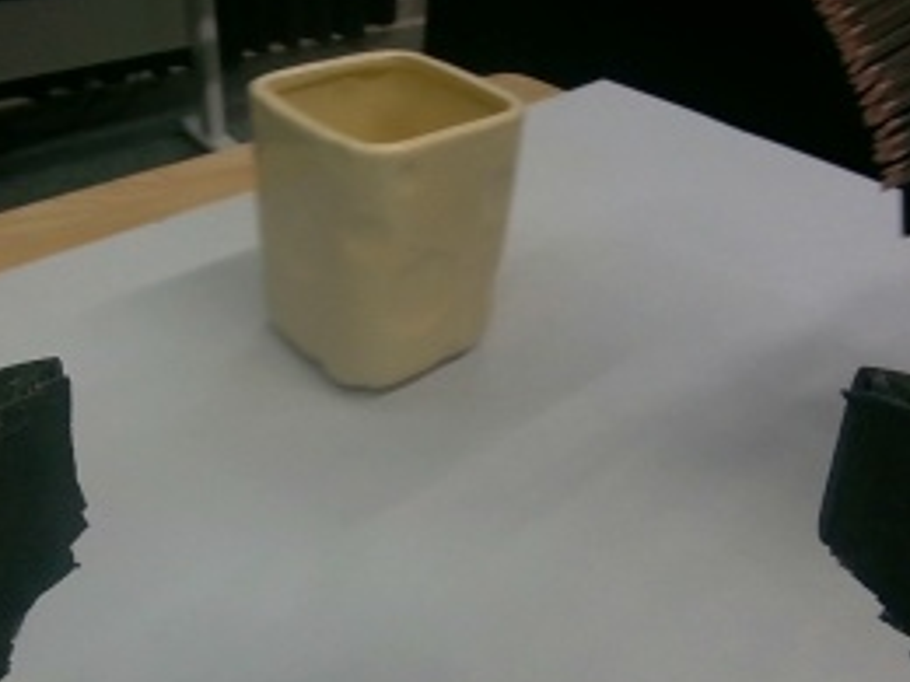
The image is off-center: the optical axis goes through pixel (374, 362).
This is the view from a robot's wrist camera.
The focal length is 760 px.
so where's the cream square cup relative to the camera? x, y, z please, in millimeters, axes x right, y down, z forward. (8, -25, 281)
